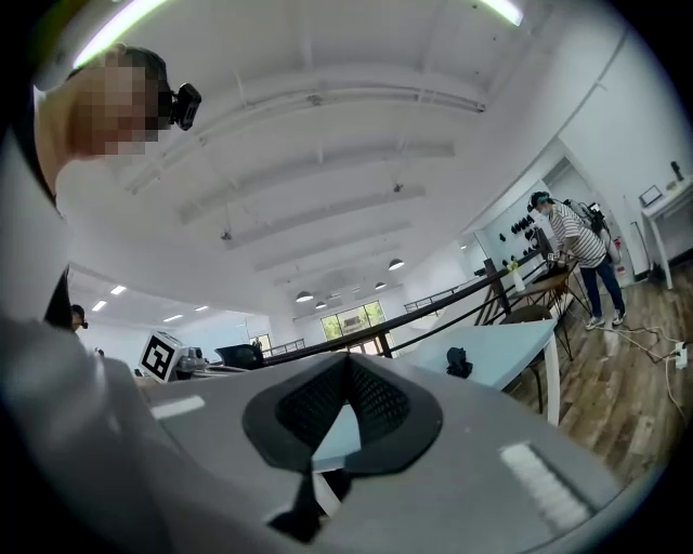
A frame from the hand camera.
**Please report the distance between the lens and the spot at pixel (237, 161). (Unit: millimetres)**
Approximately 1939 millimetres.

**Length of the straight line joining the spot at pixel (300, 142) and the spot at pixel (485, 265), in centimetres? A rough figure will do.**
Approximately 436 centimetres.

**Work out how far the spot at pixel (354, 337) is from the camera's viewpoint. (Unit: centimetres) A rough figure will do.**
Close to 129 centimetres.

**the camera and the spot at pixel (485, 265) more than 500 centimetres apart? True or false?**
False.

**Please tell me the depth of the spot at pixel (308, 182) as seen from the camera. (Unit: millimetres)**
I'd estimate 2865 millimetres.

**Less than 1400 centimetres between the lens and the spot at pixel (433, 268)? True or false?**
True.

